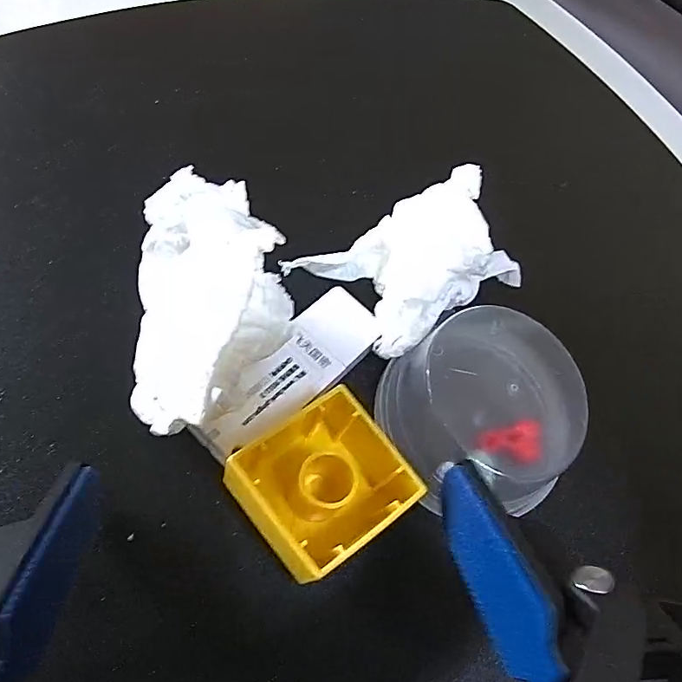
(1) Does a 0.59 in opening suffice to grasp the white tissue at pixel (215,314) across its width?
Solution: no
